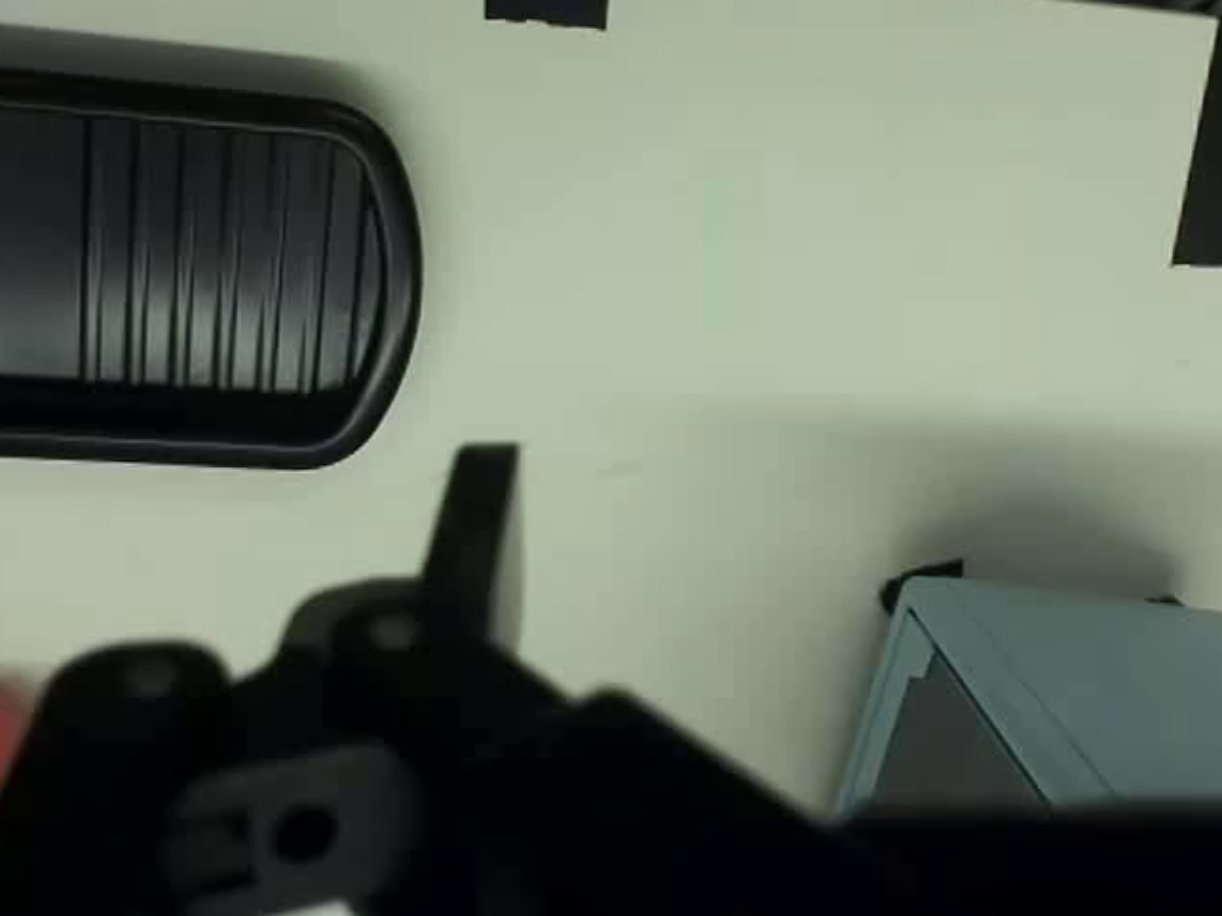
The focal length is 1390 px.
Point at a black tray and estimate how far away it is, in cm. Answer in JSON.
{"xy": [57, 267], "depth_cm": 55.3}
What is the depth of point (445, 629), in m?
0.117
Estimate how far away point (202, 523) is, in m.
0.603
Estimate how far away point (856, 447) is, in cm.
64.5
